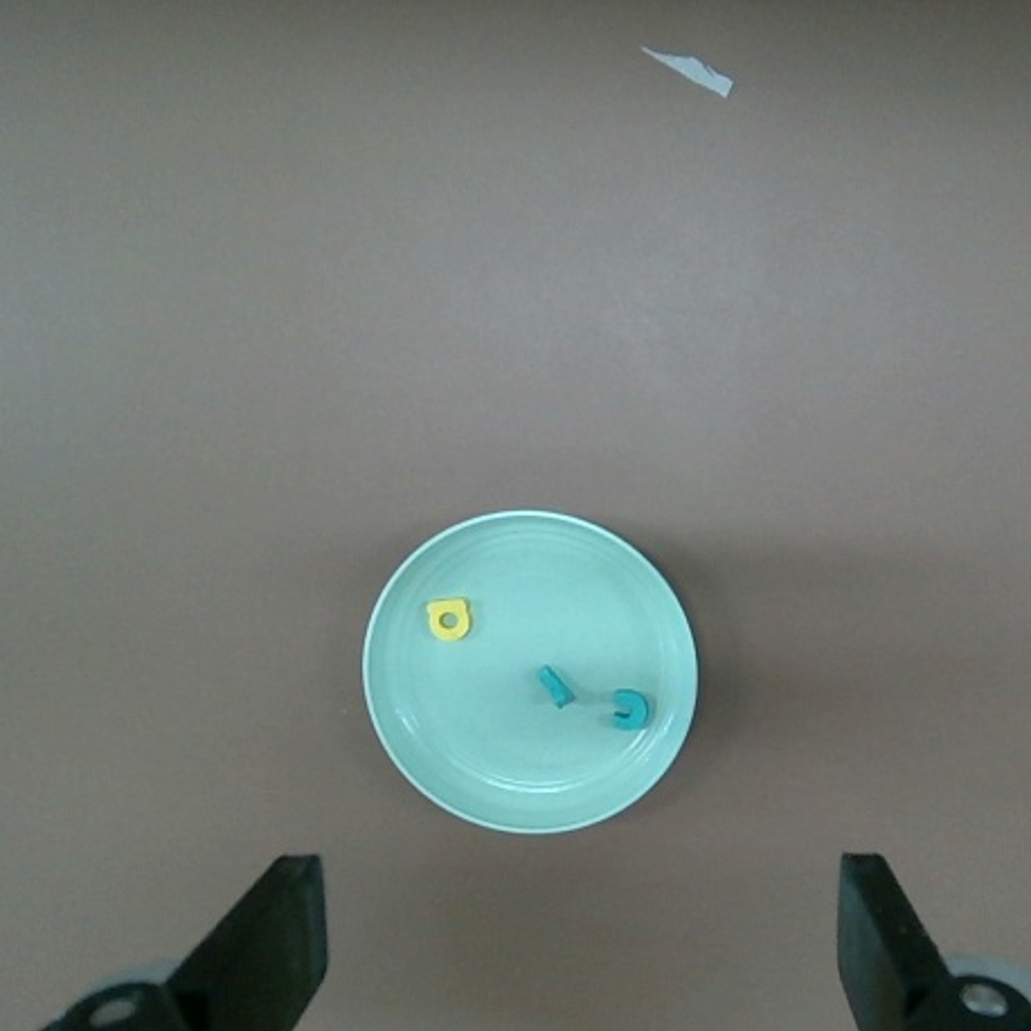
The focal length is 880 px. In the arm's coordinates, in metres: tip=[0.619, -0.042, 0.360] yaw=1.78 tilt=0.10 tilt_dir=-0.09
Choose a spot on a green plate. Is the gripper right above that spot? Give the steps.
Green plate: pixel (559, 590)
Spot straight below the gripper: (639, 537)
Error right in the picture ≈ -0.049 m
Error up in the picture ≈ -0.030 m
Picture right, in the arm's axes = (cos(yaw), sin(yaw)) = (cos(1.78), sin(1.78)) = (-0.208, 0.978)
Picture up, in the arm's axes = (-sin(yaw), cos(yaw)) = (-0.978, -0.208)
Move = error right × picture right + error up × picture up = -0.049 × (-0.208, 0.978) + (-0.030) × (-0.978, -0.208) = (0.040, -0.042) m
Goal = tip + move = (0.619, -0.042) + (0.040, -0.042) = (0.659, -0.084) m
Length of the move = √(0.040² + (-0.042)²) = 0.058 m
Lined up (within 0.02 m)? 0.058 ≥ 0.02, so no
